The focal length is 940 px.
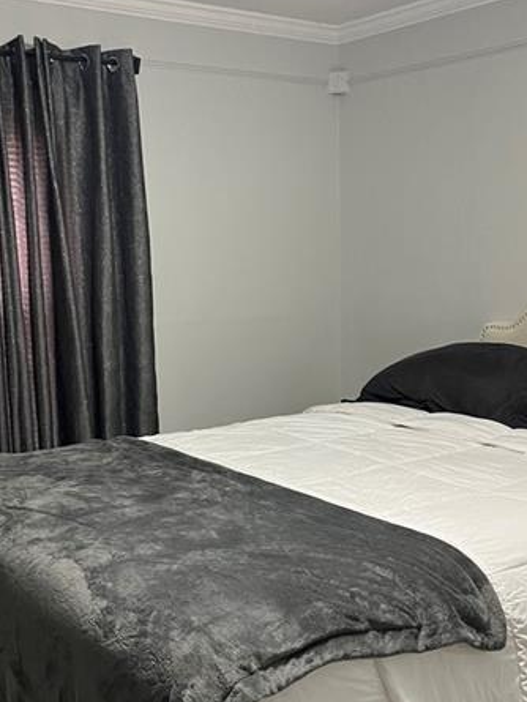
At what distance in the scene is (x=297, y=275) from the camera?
4341mm

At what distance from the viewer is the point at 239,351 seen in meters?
4.18

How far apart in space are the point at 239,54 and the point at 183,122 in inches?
15.9

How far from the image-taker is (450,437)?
2.87m

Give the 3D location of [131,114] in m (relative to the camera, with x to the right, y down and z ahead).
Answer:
(-0.49, -0.87, 3.53)

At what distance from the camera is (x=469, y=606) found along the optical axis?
1.66 metres

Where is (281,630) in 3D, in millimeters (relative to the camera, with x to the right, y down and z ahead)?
(29, 452, 1494)

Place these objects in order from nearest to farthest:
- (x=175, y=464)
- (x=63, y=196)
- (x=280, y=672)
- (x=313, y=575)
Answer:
1. (x=280, y=672)
2. (x=313, y=575)
3. (x=175, y=464)
4. (x=63, y=196)

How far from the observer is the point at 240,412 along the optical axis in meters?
4.22

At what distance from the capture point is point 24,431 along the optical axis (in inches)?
131

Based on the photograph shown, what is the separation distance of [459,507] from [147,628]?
0.87 m

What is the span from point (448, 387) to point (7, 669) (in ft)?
6.13

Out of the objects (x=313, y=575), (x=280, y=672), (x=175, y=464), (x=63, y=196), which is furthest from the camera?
(x=63, y=196)

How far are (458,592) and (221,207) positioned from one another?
2658mm

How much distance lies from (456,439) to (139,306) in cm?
135

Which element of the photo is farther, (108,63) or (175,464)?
(108,63)

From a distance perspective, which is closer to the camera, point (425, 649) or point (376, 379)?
point (425, 649)

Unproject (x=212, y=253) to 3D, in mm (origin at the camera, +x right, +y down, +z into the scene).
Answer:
(-219, -415, 4053)

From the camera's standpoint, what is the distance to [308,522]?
2.03 meters

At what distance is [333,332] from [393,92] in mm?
1112

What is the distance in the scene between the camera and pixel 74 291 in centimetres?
339

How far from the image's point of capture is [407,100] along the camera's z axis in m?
4.07

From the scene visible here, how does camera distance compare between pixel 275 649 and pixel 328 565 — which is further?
pixel 328 565
